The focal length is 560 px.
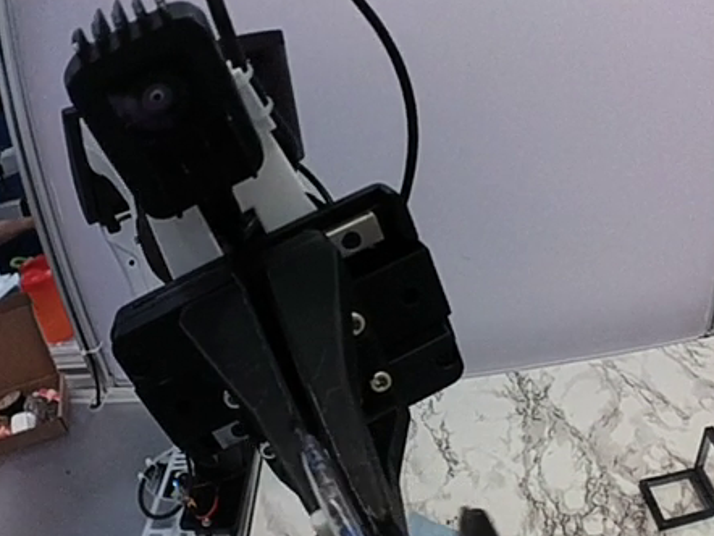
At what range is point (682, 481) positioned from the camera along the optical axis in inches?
20.37

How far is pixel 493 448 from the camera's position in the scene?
2.081ft

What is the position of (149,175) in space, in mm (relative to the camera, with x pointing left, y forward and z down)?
(51, 129, -23)

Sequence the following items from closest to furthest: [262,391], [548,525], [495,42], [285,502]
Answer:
[262,391] < [548,525] < [285,502] < [495,42]

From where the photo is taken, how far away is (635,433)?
0.606 m

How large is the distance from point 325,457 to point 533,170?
676mm

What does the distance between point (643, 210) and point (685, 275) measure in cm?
14.8

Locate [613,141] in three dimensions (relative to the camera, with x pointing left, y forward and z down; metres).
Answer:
(-0.351, 0.697, -0.175)

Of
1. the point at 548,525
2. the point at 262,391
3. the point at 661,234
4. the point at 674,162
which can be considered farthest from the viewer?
the point at 661,234

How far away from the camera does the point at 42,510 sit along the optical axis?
0.598m

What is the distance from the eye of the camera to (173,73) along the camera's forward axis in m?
0.116

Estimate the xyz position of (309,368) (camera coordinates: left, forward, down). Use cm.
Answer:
(1.1, 12.3, 2.3)

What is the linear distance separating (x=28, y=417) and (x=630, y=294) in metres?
0.955

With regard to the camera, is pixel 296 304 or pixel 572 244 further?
pixel 572 244

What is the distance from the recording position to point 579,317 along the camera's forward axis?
80.7 centimetres

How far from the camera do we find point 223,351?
0.134 m

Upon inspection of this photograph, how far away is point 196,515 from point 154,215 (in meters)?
0.537

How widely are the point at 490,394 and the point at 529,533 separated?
0.785 ft

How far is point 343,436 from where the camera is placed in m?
0.110

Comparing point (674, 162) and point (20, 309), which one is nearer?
point (674, 162)

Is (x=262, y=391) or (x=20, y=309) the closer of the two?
(x=262, y=391)

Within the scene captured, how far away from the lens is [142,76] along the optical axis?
0.372 ft

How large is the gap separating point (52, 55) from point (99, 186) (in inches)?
12.72
